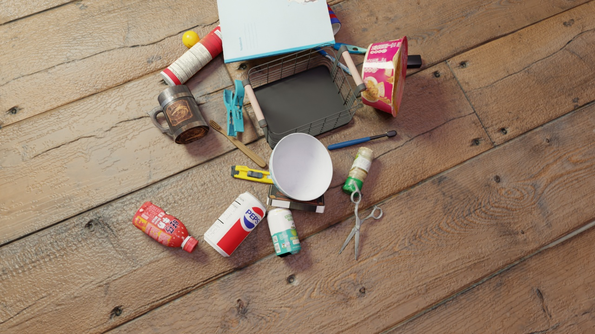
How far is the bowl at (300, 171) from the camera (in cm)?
91.6
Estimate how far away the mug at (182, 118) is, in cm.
94.8
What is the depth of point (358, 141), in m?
0.99
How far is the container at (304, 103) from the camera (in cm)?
94.9
